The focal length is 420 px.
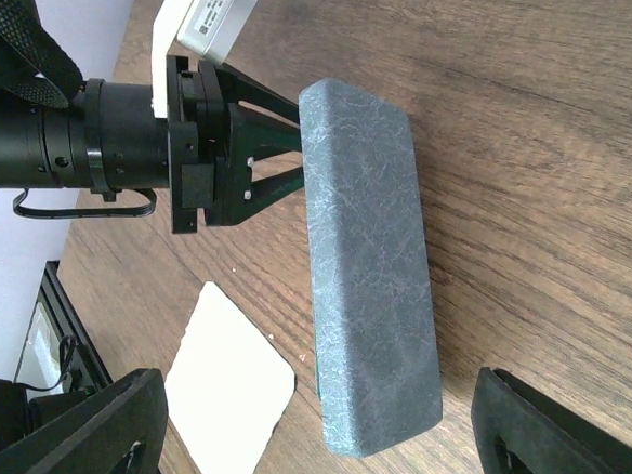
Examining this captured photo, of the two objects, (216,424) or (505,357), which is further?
(216,424)

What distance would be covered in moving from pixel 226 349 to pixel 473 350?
205mm

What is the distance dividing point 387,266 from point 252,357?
0.176 meters

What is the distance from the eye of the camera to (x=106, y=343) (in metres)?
0.497

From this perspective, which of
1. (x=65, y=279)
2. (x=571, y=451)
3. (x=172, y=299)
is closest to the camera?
(x=571, y=451)

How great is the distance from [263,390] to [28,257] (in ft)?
1.797

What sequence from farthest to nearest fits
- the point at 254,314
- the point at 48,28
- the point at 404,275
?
the point at 48,28 > the point at 254,314 > the point at 404,275

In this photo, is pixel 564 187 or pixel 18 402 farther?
pixel 18 402

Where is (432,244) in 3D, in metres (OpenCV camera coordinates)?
(0.064, 0.004, 0.234)

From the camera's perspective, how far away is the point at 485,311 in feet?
0.693

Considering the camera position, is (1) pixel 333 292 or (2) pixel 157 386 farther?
(1) pixel 333 292

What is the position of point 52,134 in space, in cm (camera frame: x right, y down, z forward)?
(-12.6, -4.9, 20.0)

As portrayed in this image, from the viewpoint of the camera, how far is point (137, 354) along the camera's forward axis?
0.442 metres

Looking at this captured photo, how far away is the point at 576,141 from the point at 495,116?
0.136ft

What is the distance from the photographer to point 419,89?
25.0 centimetres

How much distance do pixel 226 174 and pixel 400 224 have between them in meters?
0.092

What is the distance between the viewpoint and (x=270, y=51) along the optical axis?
348mm

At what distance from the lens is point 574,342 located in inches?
7.25

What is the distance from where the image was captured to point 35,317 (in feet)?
2.235

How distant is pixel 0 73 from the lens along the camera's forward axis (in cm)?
17.3

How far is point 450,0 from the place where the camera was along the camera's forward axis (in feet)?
0.796

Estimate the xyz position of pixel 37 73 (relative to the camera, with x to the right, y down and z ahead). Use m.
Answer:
(-0.126, -0.074, 0.188)

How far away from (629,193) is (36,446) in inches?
8.43
